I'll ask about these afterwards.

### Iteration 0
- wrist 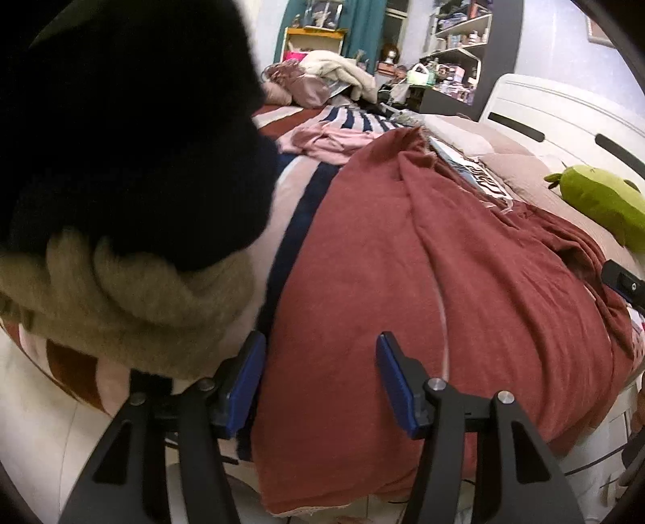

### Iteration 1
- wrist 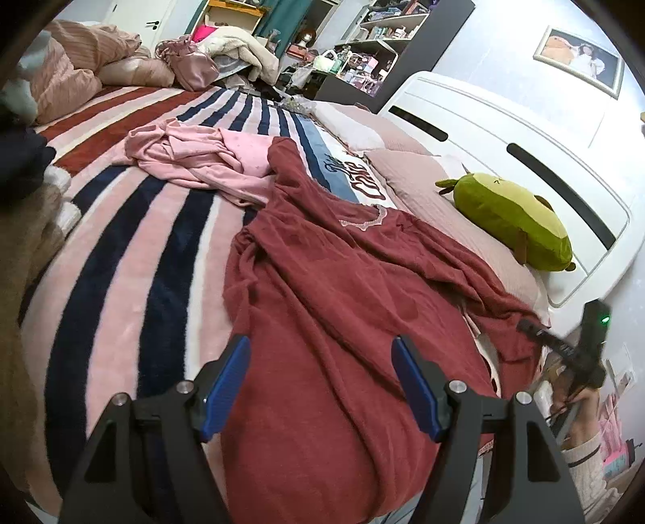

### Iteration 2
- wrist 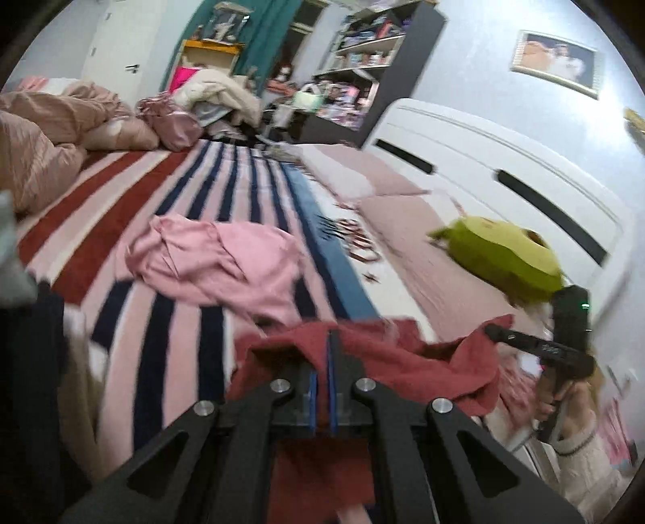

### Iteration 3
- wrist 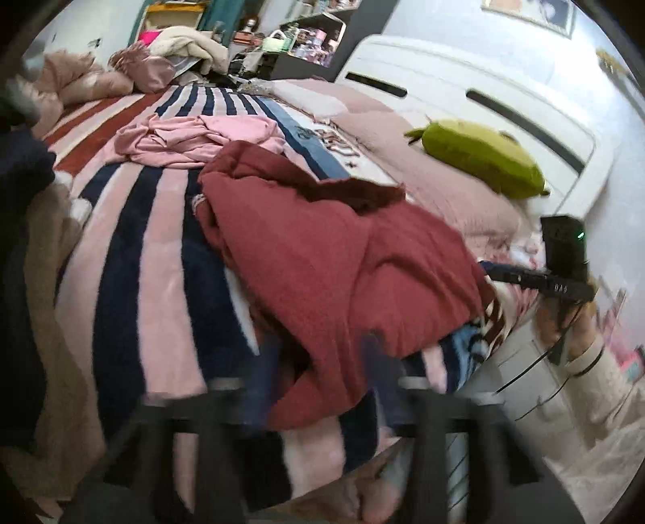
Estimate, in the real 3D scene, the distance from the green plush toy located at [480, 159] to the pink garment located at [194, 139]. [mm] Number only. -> 607
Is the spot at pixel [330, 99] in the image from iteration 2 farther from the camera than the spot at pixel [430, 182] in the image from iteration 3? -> yes
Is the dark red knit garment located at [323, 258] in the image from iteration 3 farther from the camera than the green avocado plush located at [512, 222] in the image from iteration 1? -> no
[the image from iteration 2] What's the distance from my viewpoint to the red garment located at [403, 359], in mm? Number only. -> 158
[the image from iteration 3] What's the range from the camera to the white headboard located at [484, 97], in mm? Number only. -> 606
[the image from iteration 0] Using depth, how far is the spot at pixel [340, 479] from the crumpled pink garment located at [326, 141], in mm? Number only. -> 423
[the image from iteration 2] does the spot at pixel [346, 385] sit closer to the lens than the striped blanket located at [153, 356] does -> yes
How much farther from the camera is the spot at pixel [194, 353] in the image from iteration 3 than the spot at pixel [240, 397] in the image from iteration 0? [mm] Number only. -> 55
